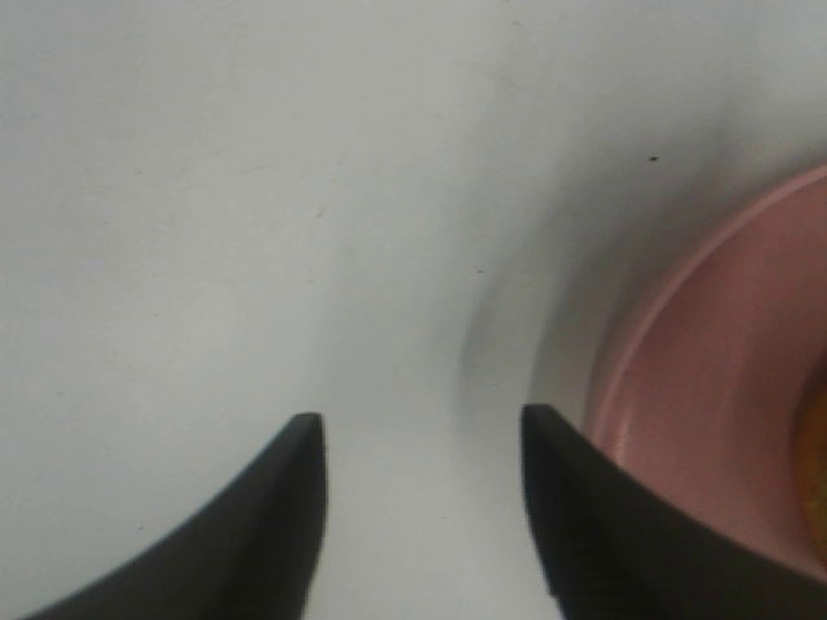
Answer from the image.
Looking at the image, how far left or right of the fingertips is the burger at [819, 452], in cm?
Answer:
right: 13.0 cm
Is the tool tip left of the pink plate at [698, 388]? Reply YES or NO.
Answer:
YES
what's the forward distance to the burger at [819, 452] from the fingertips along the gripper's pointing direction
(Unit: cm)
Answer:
around 7.0 cm
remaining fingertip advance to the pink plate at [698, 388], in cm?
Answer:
around 7.8 cm
